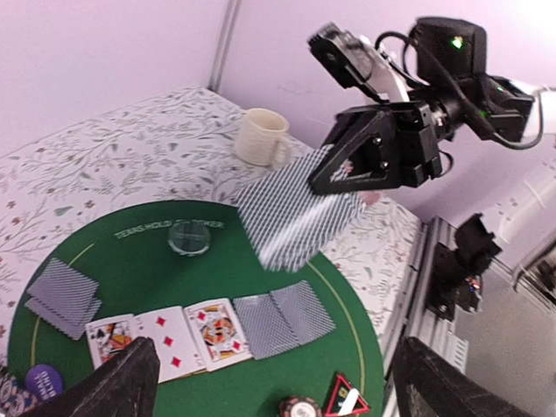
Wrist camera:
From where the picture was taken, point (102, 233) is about 15 in away.
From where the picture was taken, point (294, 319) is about 15 in away.
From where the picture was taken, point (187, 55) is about 27 in away.
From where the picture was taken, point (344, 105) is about 27 in away.
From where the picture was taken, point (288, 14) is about 25 in away.
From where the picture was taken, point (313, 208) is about 9 in away.
